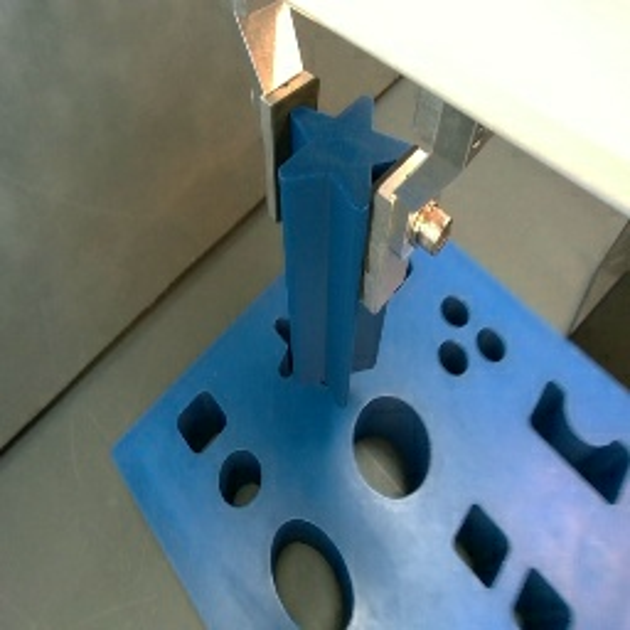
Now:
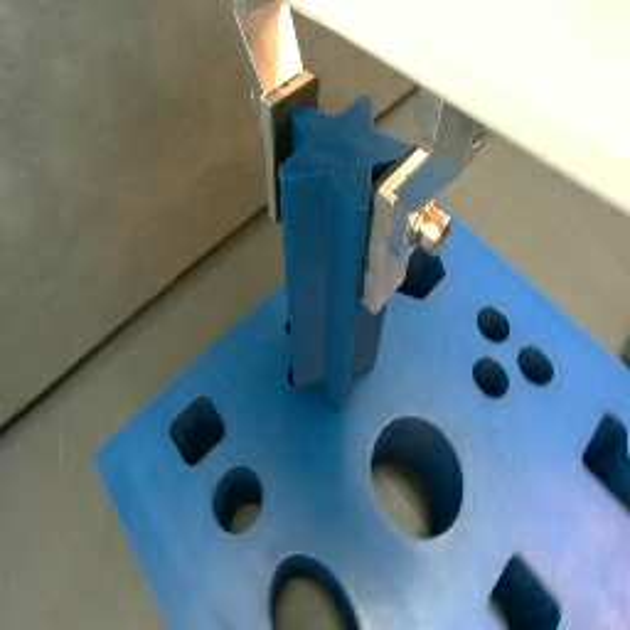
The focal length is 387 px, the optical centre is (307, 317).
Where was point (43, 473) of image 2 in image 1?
[58, 473]
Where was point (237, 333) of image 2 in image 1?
[232, 334]
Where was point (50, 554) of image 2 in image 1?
[71, 544]
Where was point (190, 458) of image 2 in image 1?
[196, 447]
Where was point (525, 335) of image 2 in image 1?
[483, 320]
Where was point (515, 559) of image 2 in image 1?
[475, 508]
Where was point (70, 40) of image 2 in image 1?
[65, 74]
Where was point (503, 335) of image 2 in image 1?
[463, 321]
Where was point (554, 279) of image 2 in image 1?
[512, 264]
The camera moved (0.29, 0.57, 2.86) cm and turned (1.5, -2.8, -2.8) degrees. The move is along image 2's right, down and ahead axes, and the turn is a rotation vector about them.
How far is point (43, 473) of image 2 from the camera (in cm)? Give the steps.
Same point in image 1: (58, 473)
Lens distortion: small, but non-square pixels can throw off triangulation
Depth ≈ 23.2 cm
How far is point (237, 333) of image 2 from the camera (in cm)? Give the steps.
Same point in image 1: (232, 334)
Lens distortion: small
With the camera's turn undone = (232, 334) rotated by (-1.5, 2.8, 2.8) degrees = (250, 341)
Shift in x = 250 - 237 = 13 px
Pixels from centre = 250 - 307 = -57 px
Depth = (focal length · move right - pixels from centre · move ahead) / shift = (387 · 0.29 - (-57) · 2.86) / 13 = (112.23 - (-163.02)) / 13 = 275.25 / 13 = 21.2 cm
